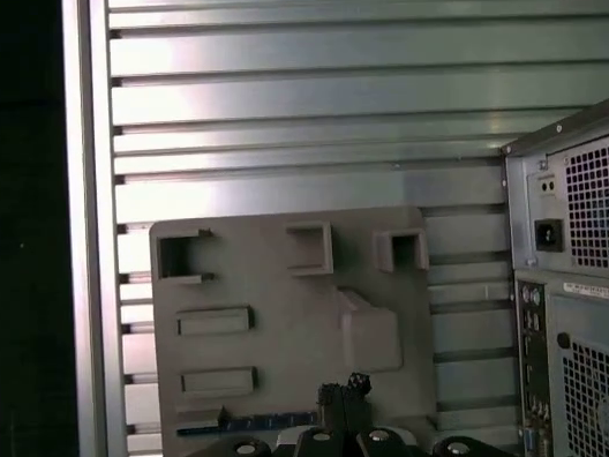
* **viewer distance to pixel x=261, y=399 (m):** 0.359
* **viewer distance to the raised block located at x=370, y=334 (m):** 0.225
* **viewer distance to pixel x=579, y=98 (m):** 0.378
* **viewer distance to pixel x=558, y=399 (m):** 0.306
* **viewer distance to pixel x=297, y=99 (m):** 0.371
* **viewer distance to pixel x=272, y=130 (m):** 0.370
